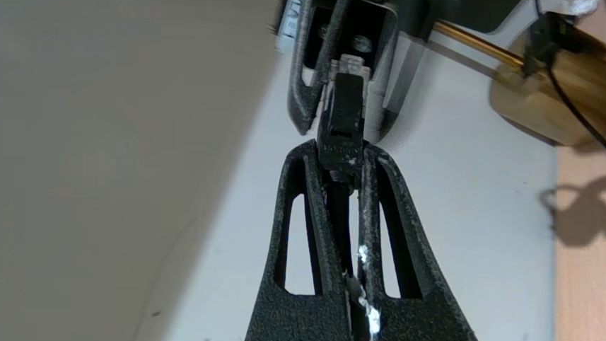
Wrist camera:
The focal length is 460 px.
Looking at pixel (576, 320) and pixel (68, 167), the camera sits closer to pixel (68, 167).
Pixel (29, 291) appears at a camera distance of 33.3 cm.
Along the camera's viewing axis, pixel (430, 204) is 48.3 cm out.
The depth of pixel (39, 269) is 34.1 cm.
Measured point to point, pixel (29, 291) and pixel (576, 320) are 49.1 cm apart.
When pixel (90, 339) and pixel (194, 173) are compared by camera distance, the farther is pixel (194, 173).
